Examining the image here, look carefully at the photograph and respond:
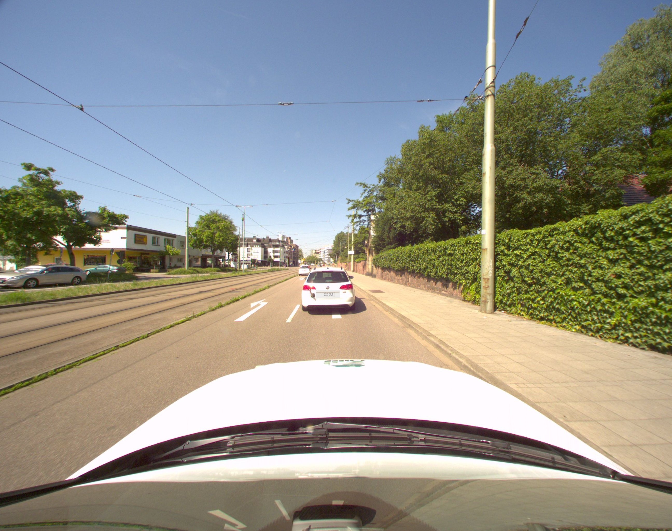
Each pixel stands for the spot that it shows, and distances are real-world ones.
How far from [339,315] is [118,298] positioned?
1054 centimetres

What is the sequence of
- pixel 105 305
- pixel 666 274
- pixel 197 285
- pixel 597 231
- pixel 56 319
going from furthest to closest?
pixel 197 285
pixel 105 305
pixel 56 319
pixel 597 231
pixel 666 274

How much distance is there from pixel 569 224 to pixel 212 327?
8.24 m

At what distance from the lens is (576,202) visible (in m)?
19.8

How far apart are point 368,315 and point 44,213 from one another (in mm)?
25709

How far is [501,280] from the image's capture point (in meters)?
7.27

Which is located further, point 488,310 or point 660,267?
point 488,310

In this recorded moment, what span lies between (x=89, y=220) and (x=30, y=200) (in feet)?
13.9

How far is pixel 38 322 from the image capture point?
656cm

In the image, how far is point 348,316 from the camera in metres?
7.37

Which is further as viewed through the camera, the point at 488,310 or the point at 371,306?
the point at 371,306

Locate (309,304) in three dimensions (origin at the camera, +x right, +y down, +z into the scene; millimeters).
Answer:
(-884, 1122, 7054)

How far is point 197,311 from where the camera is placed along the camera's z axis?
8.15 metres

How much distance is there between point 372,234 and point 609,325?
67.2ft

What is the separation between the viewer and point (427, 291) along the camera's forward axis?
12.4 metres

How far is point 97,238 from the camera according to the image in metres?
22.4

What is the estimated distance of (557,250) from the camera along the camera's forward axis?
5.47 metres

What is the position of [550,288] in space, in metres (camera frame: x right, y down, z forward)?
(4.82, 0.55, 5.78)

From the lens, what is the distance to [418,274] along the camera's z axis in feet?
44.4

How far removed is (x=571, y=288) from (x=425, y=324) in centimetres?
305

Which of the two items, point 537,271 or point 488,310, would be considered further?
point 488,310

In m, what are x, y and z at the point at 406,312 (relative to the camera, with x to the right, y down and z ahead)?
(1.90, 1.37, 7.29)

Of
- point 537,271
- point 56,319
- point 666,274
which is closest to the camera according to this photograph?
point 666,274
